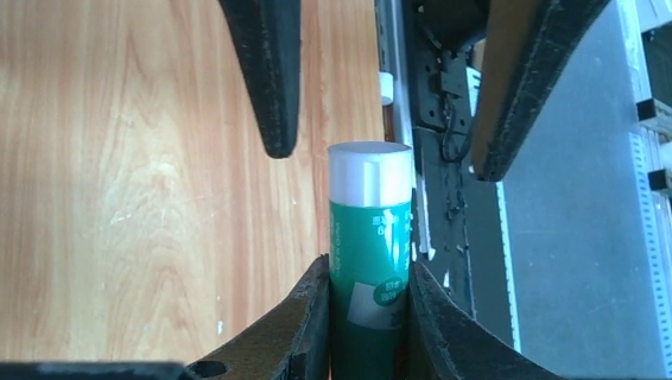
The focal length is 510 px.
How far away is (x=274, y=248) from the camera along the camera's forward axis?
319mm

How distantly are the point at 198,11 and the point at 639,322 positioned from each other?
615 mm

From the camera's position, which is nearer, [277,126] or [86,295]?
[277,126]

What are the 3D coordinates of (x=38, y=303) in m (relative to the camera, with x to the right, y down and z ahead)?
(-0.134, 0.051, 0.239)

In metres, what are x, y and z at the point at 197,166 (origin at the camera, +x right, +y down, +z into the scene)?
(-0.078, -0.013, 0.300)

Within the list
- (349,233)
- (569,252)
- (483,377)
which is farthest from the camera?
(569,252)

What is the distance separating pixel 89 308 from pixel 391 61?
28.9 cm

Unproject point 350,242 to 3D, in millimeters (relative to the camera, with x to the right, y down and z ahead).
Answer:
(3, 12, 114)

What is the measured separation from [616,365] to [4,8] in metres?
0.63

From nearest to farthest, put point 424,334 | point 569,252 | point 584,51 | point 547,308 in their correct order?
1. point 424,334
2. point 547,308
3. point 569,252
4. point 584,51

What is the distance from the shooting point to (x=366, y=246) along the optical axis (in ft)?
0.37

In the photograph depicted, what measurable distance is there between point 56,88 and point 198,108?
0.238ft

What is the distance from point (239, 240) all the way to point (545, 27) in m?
0.24

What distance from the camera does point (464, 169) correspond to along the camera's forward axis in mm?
447

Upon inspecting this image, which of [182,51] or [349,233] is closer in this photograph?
[349,233]

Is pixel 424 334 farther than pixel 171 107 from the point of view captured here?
No

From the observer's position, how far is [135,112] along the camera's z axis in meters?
0.28

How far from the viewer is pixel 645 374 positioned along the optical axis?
598 millimetres

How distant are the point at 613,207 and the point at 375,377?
616 millimetres

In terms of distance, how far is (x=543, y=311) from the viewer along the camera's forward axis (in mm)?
483

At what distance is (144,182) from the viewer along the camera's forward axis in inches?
10.99

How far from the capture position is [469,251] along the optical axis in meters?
0.43

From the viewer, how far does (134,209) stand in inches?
10.77
